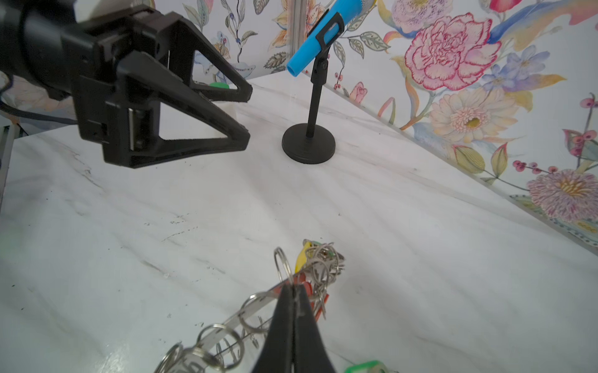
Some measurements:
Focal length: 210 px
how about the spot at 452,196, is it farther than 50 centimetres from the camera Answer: no
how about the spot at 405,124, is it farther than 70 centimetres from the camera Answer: no
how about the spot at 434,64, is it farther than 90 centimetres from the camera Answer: no
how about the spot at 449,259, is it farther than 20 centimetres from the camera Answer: yes
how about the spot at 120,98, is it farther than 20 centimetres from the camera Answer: no
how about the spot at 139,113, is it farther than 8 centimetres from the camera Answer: yes
